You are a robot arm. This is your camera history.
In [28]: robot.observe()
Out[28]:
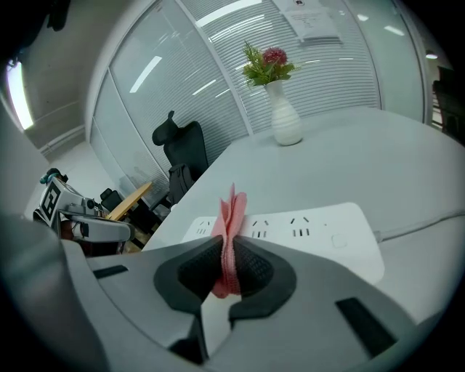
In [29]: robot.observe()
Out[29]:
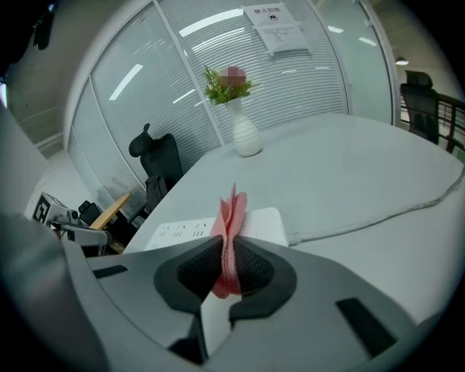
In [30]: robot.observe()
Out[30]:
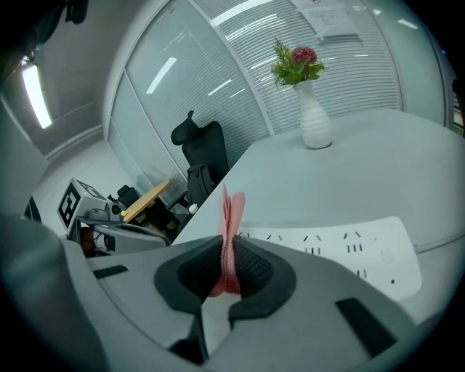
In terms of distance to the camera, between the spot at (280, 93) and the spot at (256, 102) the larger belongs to the spot at (256, 102).
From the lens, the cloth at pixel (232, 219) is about 107 mm away.
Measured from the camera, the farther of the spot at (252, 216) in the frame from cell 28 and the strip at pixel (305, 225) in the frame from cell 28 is the spot at (252, 216) in the frame from cell 28.
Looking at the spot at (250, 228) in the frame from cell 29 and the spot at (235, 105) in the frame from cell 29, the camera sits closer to the spot at (250, 228) in the frame from cell 29.
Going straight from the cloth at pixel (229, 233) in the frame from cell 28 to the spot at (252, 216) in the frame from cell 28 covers 42 mm.
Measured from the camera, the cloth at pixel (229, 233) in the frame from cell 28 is 103 mm away.
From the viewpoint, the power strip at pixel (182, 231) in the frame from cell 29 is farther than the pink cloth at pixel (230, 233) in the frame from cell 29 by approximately 55 mm.
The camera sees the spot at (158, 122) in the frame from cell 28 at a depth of 880 mm.
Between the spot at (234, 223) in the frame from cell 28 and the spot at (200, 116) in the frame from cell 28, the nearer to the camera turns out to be the spot at (234, 223) in the frame from cell 28.
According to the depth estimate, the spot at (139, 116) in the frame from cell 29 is 736 mm from the camera.
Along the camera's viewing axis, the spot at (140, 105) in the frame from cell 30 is 939 mm out.
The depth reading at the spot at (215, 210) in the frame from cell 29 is 217 mm.
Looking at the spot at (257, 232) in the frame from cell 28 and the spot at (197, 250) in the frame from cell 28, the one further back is the spot at (257, 232) in the frame from cell 28.
